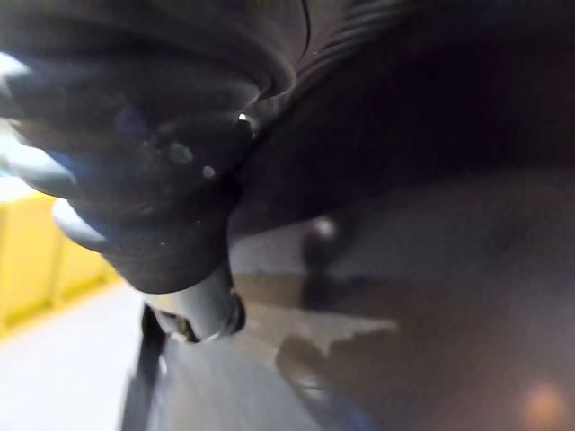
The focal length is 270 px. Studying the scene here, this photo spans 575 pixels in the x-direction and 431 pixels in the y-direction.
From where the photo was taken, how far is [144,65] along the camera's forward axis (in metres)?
0.052

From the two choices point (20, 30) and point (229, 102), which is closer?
point (20, 30)

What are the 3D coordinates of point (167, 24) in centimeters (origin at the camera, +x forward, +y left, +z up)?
(4.8, 2.0, 3.6)

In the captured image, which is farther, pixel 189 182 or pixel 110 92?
pixel 189 182

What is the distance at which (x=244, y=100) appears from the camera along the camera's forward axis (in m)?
0.071

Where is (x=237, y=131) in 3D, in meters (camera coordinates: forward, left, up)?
(0.079, 0.013, 0.028)

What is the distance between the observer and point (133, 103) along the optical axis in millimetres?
54

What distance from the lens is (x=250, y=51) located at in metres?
0.062

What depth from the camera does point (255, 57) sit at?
64 mm

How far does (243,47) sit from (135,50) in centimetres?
2.2

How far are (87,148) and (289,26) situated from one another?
86mm

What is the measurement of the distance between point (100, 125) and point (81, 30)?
61 millimetres

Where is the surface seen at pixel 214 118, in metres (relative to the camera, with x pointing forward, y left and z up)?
(0.069, 0.017, 0.027)

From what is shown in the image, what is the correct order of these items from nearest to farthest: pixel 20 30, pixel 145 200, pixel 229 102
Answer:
1. pixel 20 30
2. pixel 229 102
3. pixel 145 200

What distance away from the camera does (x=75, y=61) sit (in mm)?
47

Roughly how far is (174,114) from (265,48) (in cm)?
2.6

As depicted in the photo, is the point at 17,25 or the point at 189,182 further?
the point at 189,182

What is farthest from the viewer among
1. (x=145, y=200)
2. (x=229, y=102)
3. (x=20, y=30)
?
(x=145, y=200)

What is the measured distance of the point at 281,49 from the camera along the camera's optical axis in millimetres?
68

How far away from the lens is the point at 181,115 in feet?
0.204

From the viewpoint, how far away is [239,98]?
6.9cm
